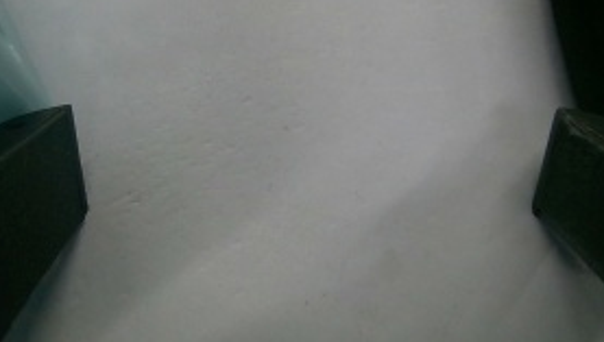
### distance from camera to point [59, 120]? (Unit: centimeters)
7

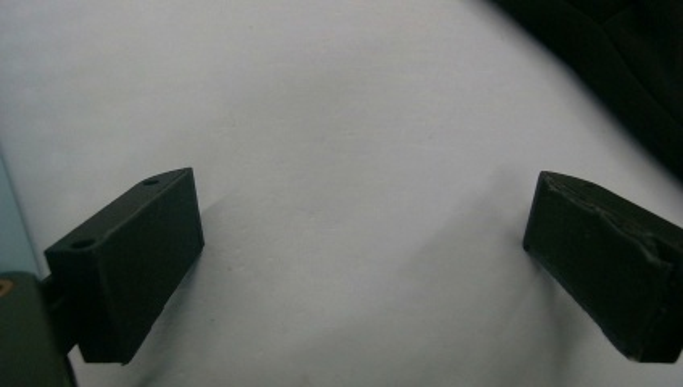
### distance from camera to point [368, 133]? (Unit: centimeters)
11

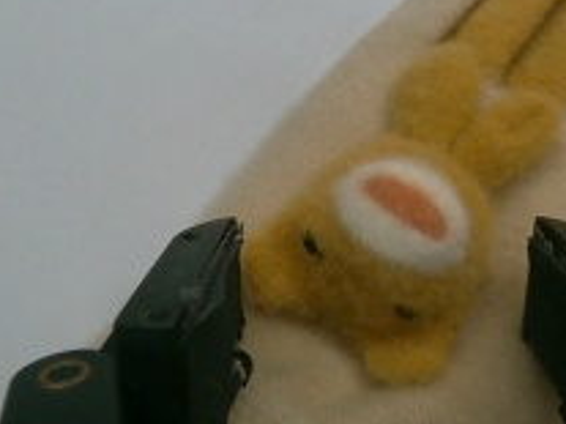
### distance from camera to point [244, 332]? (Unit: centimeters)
10

